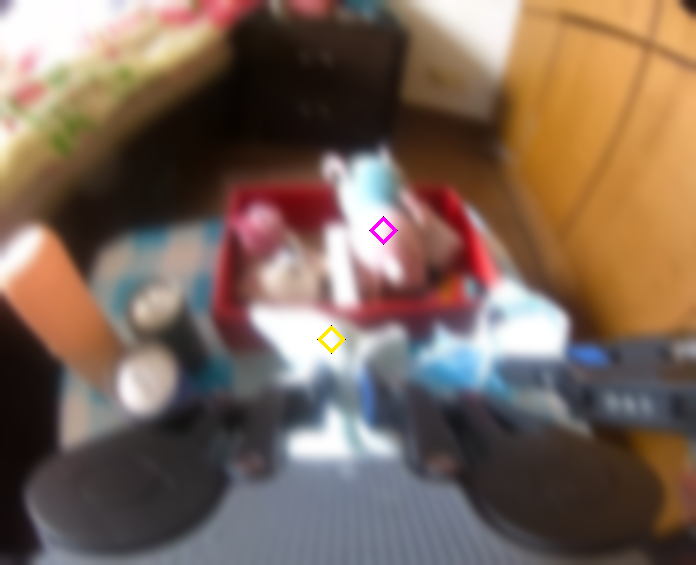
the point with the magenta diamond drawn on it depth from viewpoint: 30 cm
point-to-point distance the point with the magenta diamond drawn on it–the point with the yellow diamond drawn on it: 17 cm
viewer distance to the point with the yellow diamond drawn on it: 15 cm
